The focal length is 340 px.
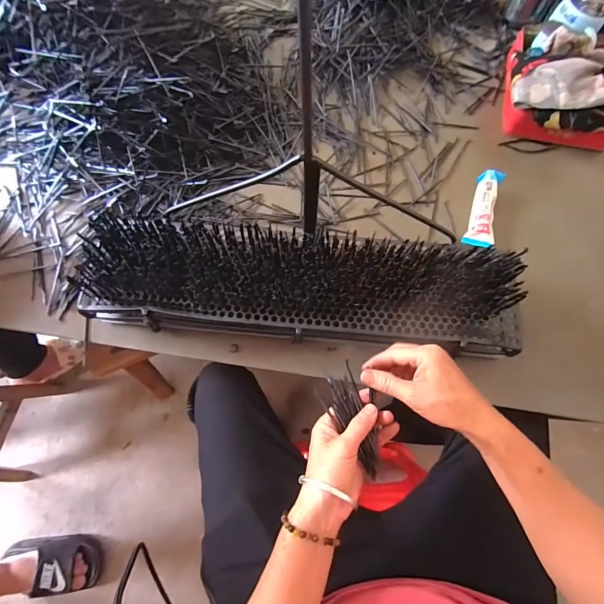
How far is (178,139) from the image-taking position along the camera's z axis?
1.954 feet

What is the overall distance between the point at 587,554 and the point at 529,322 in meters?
0.349

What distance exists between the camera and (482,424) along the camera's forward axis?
1.012 feet

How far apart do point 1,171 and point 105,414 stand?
70.6cm

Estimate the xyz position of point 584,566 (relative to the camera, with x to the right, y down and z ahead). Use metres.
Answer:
(0.253, 0.236, 0.301)

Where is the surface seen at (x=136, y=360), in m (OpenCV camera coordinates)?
(-0.410, 0.143, 0.848)

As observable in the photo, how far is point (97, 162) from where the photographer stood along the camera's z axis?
611mm

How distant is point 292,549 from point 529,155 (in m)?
0.757

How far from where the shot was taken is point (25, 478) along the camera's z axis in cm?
98.1

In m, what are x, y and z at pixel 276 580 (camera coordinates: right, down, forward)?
(-0.023, 0.257, 0.317)

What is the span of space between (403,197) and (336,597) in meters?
0.566

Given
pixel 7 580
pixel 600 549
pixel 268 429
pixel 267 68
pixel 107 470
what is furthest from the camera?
pixel 107 470

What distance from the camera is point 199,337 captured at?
540 millimetres

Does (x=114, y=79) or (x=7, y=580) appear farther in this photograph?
(x=7, y=580)

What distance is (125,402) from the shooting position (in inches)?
40.94

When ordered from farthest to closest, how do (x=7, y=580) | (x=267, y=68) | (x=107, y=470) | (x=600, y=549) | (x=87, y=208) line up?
1. (x=107, y=470)
2. (x=7, y=580)
3. (x=267, y=68)
4. (x=87, y=208)
5. (x=600, y=549)

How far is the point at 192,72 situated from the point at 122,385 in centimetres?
88.1

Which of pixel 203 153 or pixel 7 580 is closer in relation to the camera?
pixel 203 153

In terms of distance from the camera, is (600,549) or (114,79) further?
(114,79)

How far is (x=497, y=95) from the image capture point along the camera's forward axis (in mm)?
680

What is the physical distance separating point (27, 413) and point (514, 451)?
1.275 meters

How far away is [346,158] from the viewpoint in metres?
0.620

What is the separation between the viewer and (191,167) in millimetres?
624
